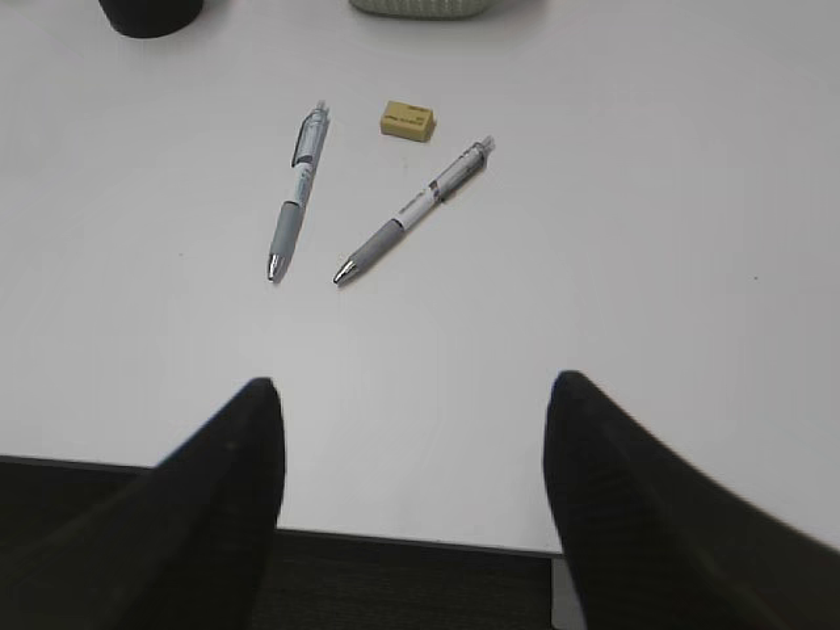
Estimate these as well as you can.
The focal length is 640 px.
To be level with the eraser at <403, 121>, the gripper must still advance 34.3 centimetres.
